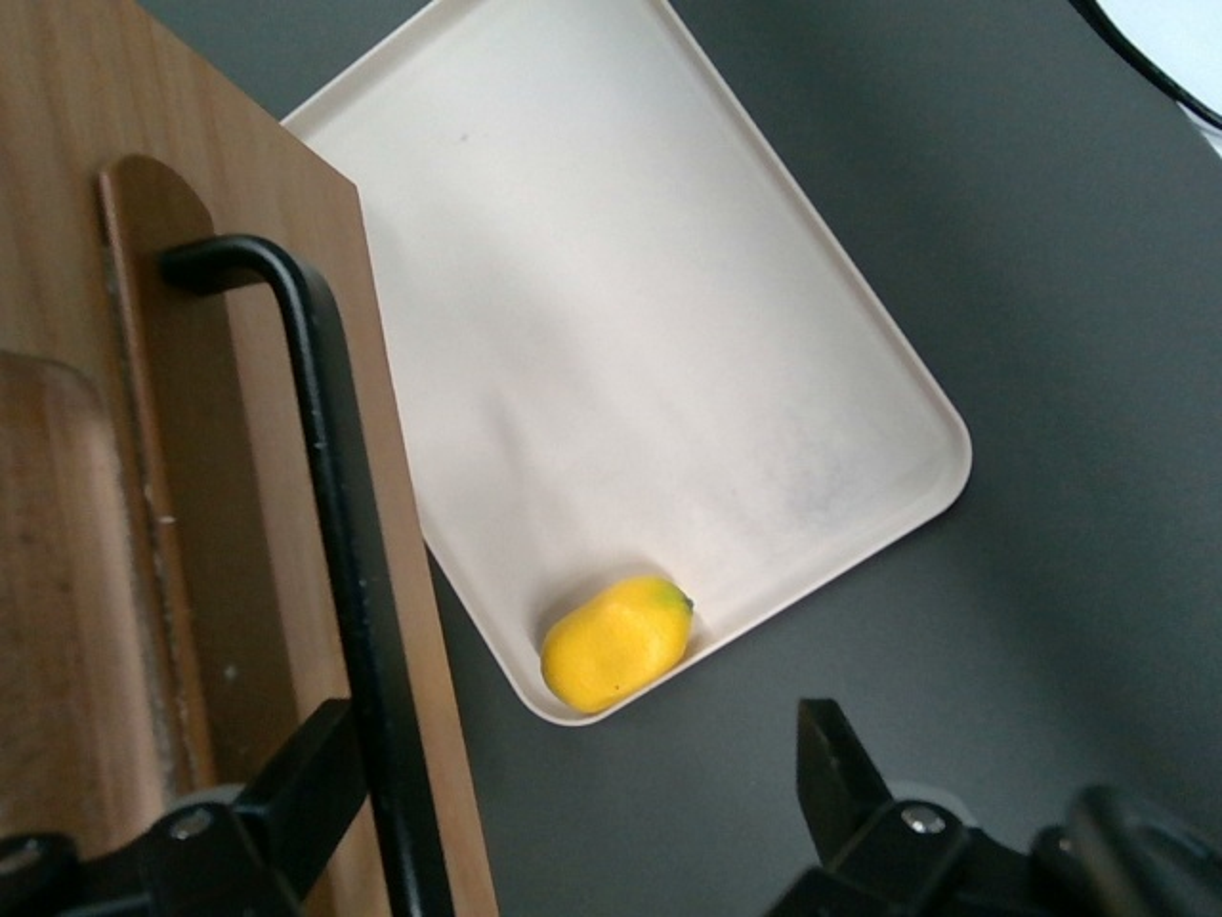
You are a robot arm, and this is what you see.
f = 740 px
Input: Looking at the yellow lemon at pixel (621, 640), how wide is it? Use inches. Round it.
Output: approximately 2 in
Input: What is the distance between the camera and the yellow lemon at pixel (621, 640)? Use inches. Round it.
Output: approximately 14 in
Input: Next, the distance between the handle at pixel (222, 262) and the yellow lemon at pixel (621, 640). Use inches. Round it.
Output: approximately 10 in
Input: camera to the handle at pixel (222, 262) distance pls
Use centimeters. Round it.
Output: approximately 15 cm
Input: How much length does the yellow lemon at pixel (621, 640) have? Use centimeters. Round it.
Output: approximately 8 cm
